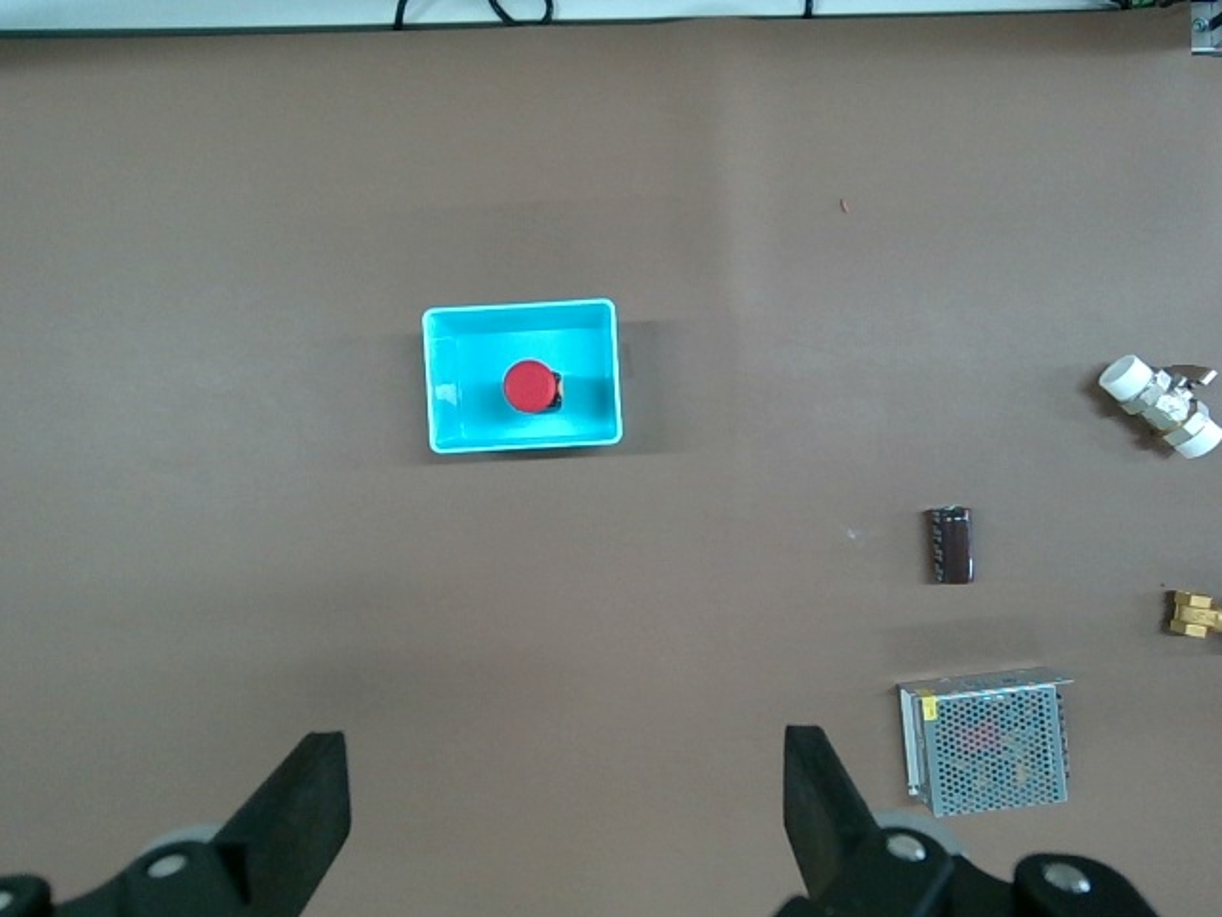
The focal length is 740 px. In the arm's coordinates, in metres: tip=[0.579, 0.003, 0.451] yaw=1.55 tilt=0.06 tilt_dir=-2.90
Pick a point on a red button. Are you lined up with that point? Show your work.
Red button: at (531, 386)
Spot straight below the gripper: (615, 525)
Offset right in the picture ≈ -0.056 m
Offset up in the picture ≈ 0.112 m
Picture right, in the arm's axes = (cos(yaw), sin(yaw)) = (cos(1.55), sin(1.55)) = (0.021, 1.000)
Picture up, in the arm's axes = (-sin(yaw), cos(yaw)) = (-1.000, 0.021)
Move = offset right × picture right + offset up × picture up = -0.056 × (0.021, 1.000) + 0.112 × (-1.000, 0.021) = (-0.113, -0.054) m
Goal = tip + move = (0.579, 0.003) + (-0.113, -0.054) = (0.466, -0.051) m
Distance to move = √((-0.113)² + (-0.054)²) = 0.125 m
Lined up (within 0.02 m)? 0.125 ≥ 0.02, so no
